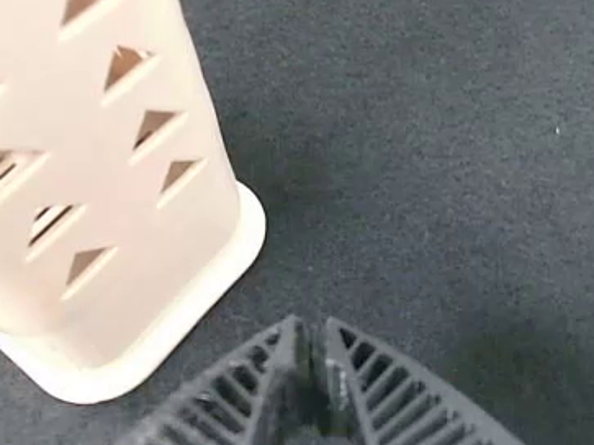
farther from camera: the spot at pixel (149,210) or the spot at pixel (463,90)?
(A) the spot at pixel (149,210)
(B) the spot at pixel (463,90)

B

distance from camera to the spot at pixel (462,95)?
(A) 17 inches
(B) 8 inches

B

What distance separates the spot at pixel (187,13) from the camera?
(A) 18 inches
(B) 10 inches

B

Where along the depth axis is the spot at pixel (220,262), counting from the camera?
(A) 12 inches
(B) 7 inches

B

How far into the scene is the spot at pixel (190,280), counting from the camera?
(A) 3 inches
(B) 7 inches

B

